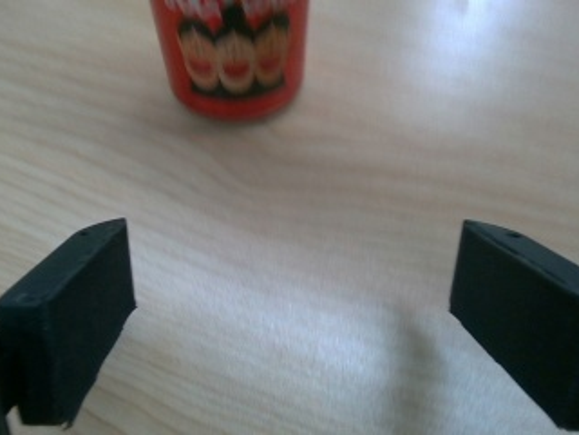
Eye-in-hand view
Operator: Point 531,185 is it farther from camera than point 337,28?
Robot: no
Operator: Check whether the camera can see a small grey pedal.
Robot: no
